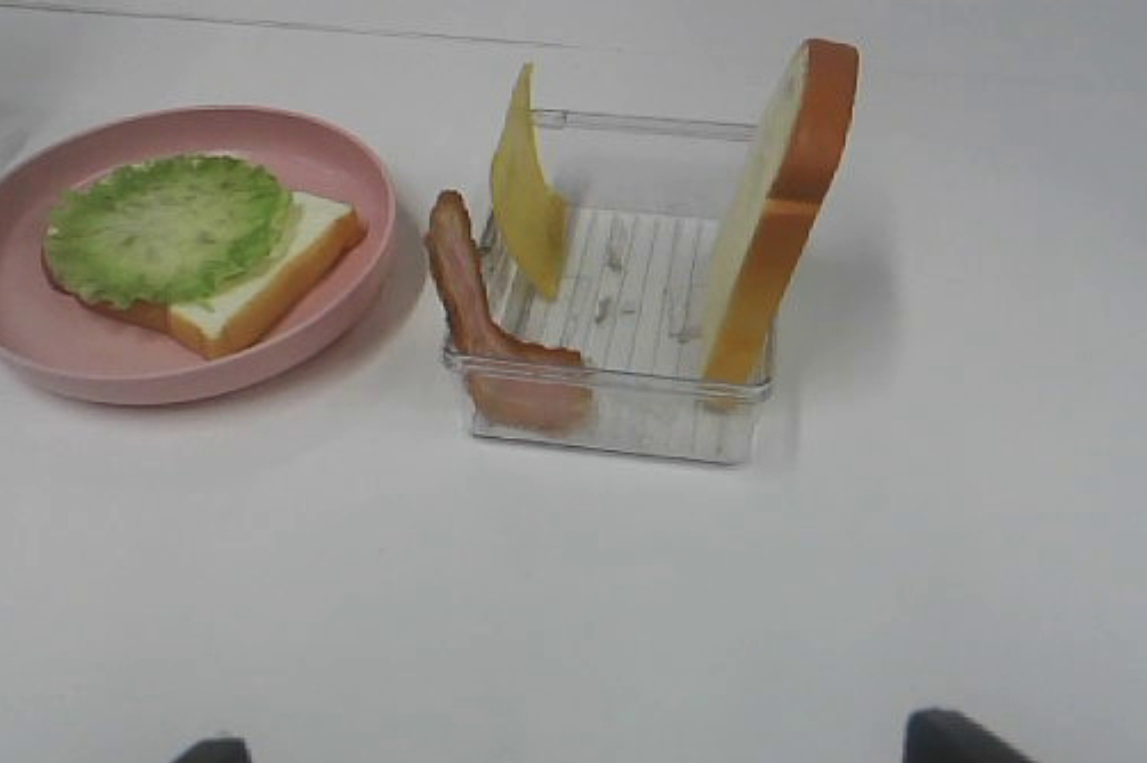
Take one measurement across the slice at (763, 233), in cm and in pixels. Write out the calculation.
Real size ≈ 13.2 cm
Opposite edges: (709, 377), (836, 44)
Apparent size = √((836 − 709)² + (377 − 44)²) = 356 px
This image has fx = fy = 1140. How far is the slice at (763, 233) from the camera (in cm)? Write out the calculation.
Depth = focal length × real size / apparent size = 1140 × 13.2 / 356 = 42.3 cm
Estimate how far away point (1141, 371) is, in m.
0.512
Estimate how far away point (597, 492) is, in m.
0.468
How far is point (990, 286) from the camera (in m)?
0.551
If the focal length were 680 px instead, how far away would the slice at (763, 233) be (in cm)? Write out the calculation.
Depth = focal length × real size / apparent size = 680 × 13.2 / 356 = 25.2 cm
